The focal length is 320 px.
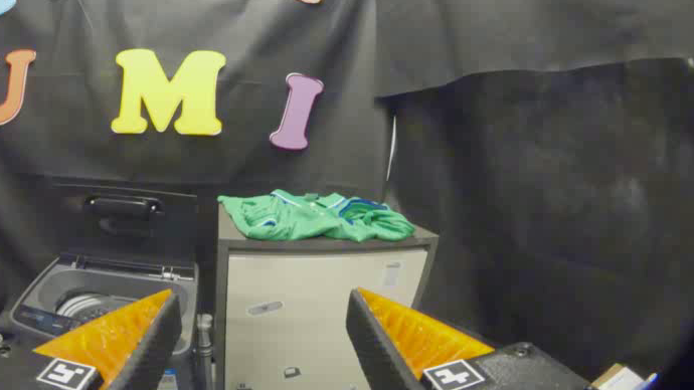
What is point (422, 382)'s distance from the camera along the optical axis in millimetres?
81

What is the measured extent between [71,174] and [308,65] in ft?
2.972

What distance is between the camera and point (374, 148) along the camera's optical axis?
44.43 inches

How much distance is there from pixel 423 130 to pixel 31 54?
4.509 feet

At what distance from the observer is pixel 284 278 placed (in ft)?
1.608

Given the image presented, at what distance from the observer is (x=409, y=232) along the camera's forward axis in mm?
573

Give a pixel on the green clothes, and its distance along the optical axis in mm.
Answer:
[323,214], 571 mm

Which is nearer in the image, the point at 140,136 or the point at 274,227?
the point at 274,227

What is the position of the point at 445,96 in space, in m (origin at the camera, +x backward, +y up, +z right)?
(-0.910, 0.326, 0.311)

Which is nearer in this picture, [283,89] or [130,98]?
[130,98]

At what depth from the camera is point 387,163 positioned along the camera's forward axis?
1.157 m

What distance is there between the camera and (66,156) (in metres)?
0.735

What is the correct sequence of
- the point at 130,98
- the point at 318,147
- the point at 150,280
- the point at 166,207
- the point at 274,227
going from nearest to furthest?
the point at 274,227 < the point at 150,280 < the point at 130,98 < the point at 166,207 < the point at 318,147

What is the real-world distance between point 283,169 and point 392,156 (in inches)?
15.67

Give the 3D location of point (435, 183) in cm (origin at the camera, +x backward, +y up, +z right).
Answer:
(-100.0, 3.7, 28.1)

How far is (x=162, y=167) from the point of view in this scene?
2.924ft

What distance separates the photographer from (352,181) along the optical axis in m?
1.141

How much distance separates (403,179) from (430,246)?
0.567 meters
